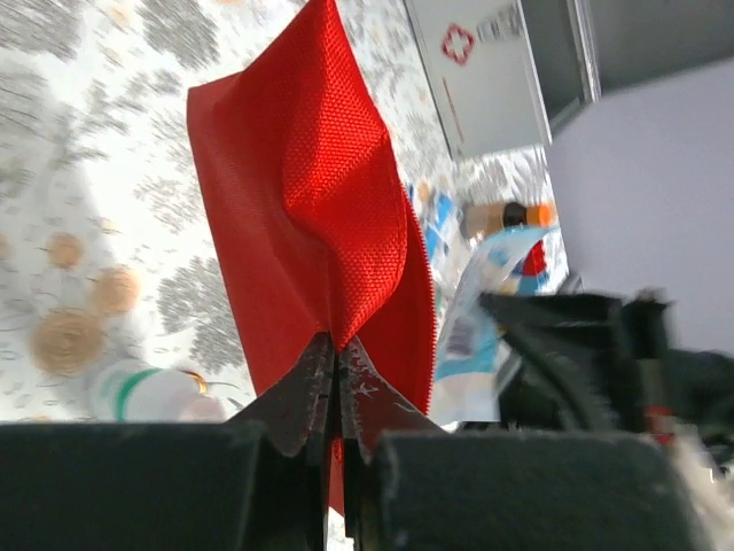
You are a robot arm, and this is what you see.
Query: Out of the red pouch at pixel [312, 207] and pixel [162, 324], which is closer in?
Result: The red pouch at pixel [312, 207].
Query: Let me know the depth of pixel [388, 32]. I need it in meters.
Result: About 0.516 m.
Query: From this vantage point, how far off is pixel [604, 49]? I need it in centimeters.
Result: About 62.2 cm.
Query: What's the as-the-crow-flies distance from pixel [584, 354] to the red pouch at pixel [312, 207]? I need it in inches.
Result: About 9.4 in.
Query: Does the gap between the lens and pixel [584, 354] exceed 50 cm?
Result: No.
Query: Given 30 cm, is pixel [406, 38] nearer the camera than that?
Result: No.
